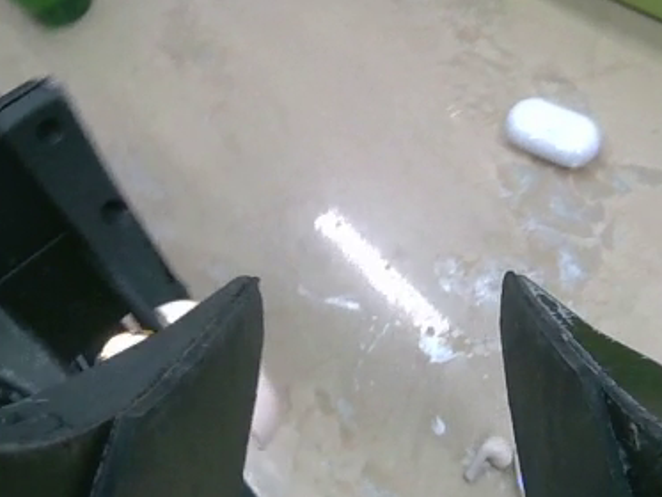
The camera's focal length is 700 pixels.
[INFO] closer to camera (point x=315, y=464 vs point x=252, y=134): point x=315, y=464
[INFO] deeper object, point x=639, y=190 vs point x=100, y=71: point x=100, y=71
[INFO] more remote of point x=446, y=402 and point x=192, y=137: point x=192, y=137
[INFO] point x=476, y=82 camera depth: 51.8 centimetres
